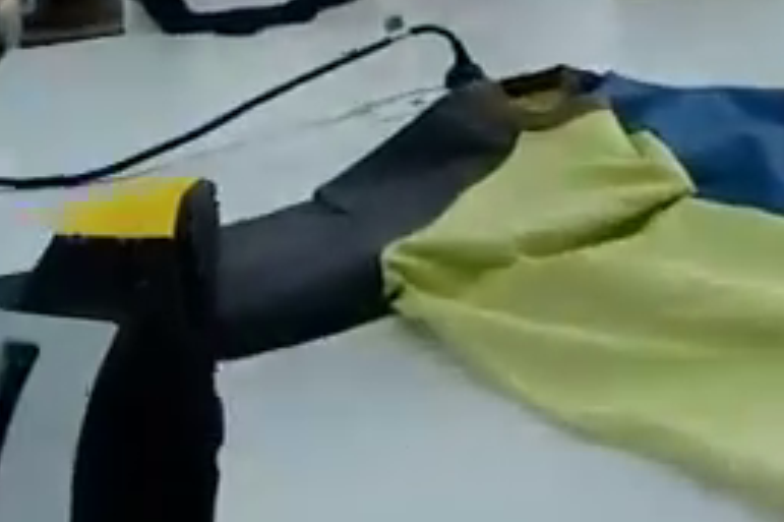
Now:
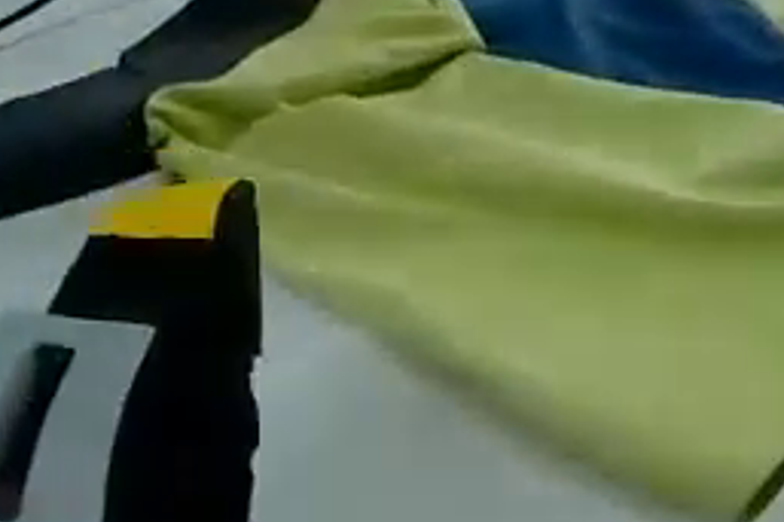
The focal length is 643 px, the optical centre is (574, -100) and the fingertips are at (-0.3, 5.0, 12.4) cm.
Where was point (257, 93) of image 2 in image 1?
[495, 246]
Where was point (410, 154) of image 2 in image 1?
[650, 301]
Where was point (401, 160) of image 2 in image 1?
[642, 306]
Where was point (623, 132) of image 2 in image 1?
out of view
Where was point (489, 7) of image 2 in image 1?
[694, 151]
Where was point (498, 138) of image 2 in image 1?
[740, 285]
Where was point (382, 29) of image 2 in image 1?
[595, 175]
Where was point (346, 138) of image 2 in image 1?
[584, 286]
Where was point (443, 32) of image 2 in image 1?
[657, 179]
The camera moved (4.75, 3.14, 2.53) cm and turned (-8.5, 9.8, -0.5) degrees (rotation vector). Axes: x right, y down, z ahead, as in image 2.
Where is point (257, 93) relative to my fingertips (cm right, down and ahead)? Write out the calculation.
Same point in image 1: (495, 246)
Lens distortion: too large to triangulate
Estimated depth: about 22.3 cm
Right of the camera: about -12.5 cm
Down from the camera: about 7.6 cm
Offset = (right, down, depth) - fingertips = (-12.5, 7.6, 22.3) - (-0.3, 5.0, 12.4) = (-12.2, 2.6, 9.9) cm
If I closed now, would that point be between the fingertips? no
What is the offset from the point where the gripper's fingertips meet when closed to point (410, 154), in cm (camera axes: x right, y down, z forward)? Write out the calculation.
Same point in image 1: (650, 301)
Lens distortion: too large to triangulate
Estimated depth: about 19.8 cm
Right of the camera: about -5.5 cm
Down from the camera: about 8.5 cm
Offset = (right, down, depth) - fingertips = (-5.5, 8.5, 19.8) - (-0.3, 5.0, 12.4) = (-5.2, 3.5, 7.4) cm
If I closed now, would that point be between the fingertips? no
